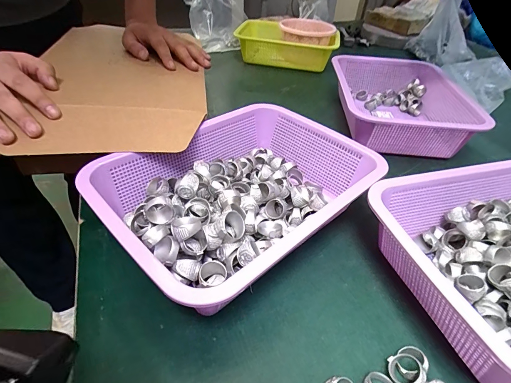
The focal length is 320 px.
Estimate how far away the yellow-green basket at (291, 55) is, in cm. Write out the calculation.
Endpoints: (233, 33), (339, 46)
Physical size ≈ 29.6 cm
Size in the image = sqrt((339 - 233)^2 + (46 - 33)^2) = 107 px
Depth = focal length * physical size / size in the image = 320 * 29.6 / 107 = 88.5 cm
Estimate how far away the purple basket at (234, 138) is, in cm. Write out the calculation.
Endpoints: (159, 289), (349, 137)
Physical size ≈ 29.4 cm
Size in the image = sqrt((349 - 159)^2 + (289 - 137)^2) = 243 px
Depth = focal length * physical size / size in the image = 320 * 29.4 / 243 = 38.7 cm
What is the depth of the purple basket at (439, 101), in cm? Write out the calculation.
Endpoints: (342, 108), (495, 120)
Physical size ≈ 29.7 cm
Size in the image = sqrt((495 - 342)^2 + (120 - 108)^2) = 153 px
Depth = focal length * physical size / size in the image = 320 * 29.7 / 153 = 62.1 cm
